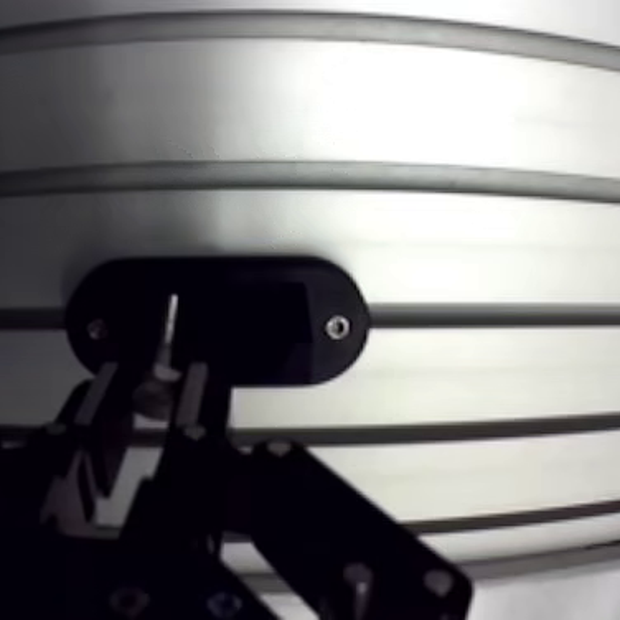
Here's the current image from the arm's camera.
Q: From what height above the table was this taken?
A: 206 mm
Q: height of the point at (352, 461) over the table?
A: 0 mm
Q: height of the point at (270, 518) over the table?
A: 106 mm
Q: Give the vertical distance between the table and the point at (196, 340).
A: 17 mm
